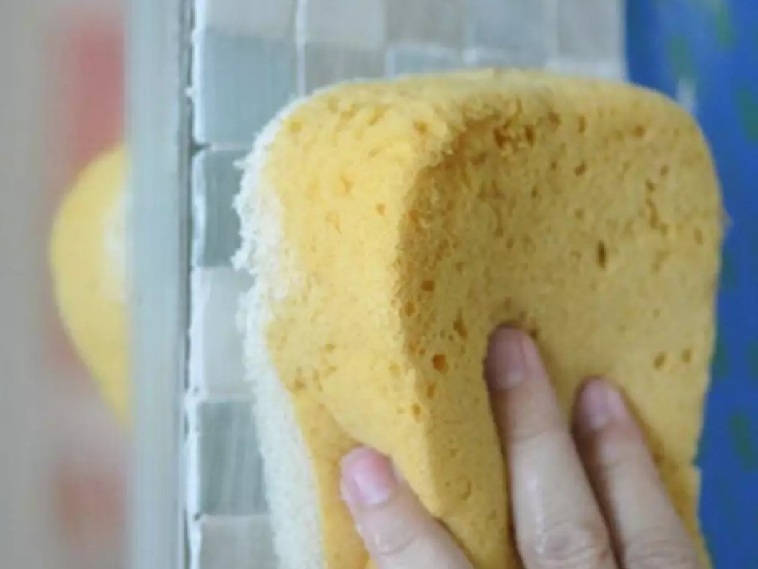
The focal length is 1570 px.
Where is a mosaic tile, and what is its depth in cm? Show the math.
Pixel: (218, 332)
Opposite edges: (217, 268), (218, 396)
Apparent size = sqrt((218 - 217)**2 + (396 - 268)**2) = 128 px
Physical size ~ 2.5 cm
Distance from the camera = focal length * physical size / apparent size = 1570 * 2.5 / 128 = 30.7 cm
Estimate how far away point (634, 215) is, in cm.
30.1
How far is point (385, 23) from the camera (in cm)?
32.6
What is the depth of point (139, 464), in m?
0.30
